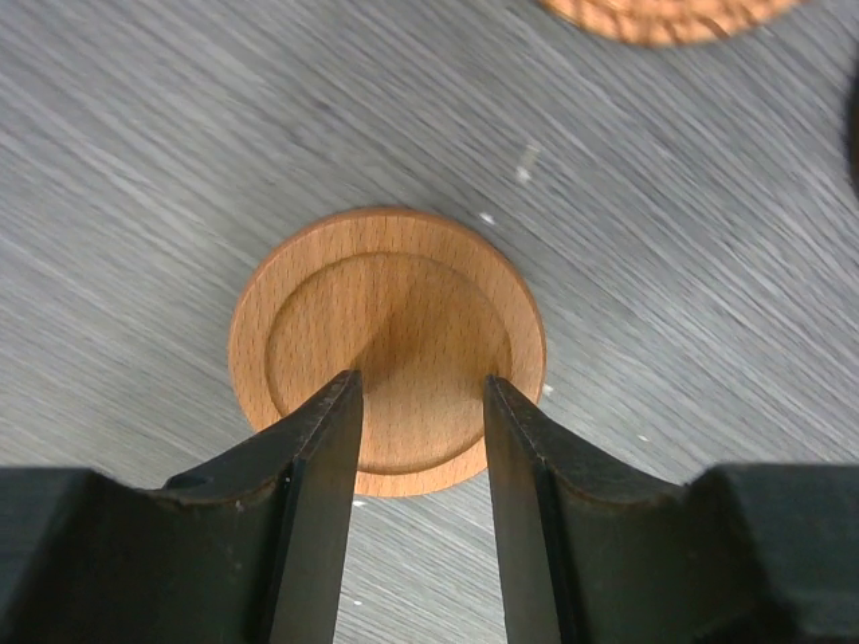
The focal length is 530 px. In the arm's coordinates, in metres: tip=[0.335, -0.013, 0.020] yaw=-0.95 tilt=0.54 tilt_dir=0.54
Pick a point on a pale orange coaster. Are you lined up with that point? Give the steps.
Pale orange coaster: pixel (395, 294)
Going straight down, the gripper lands at: (420, 377)
Offset right in the image: about -0.007 m
Offset up in the image: about 0.025 m
Image right, in the arm's axes = (cos(yaw), sin(yaw)) = (cos(-0.95), sin(-0.95)) = (0.582, -0.813)
Image up, in the arm's axes = (-sin(yaw), cos(yaw)) = (0.813, 0.582)
Move = offset right * image right + offset up * image up = -0.007 * (0.582, -0.813) + 0.025 * (0.813, 0.582) = (0.016, 0.020) m
Target = tip + move = (0.335, -0.013) + (0.016, 0.020) = (0.351, 0.007) m
Length of the move = sqrt(0.016^2 + 0.020^2) = 0.026 m
Lined up (within 0.02 m)? 0.026 >= 0.02, so no
